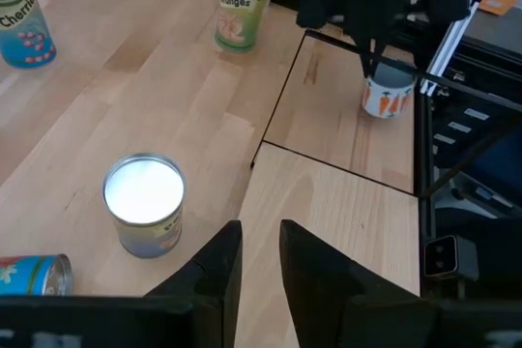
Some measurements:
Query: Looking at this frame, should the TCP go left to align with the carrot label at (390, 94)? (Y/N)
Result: N
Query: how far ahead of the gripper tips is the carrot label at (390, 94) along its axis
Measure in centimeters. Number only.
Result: 35.2
